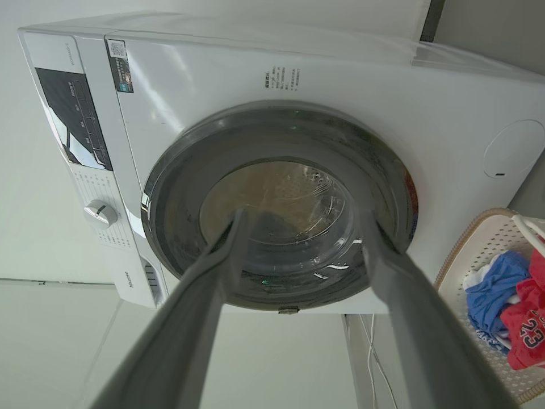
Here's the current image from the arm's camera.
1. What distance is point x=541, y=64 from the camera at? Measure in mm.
Roughly 467mm
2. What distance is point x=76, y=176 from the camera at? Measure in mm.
Roughly 519mm
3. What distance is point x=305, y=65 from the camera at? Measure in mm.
Roughly 369mm
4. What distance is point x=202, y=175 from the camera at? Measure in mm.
Roughly 448mm
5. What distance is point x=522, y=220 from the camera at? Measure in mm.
Roughly 353mm
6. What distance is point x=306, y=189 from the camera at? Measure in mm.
Roughly 541mm
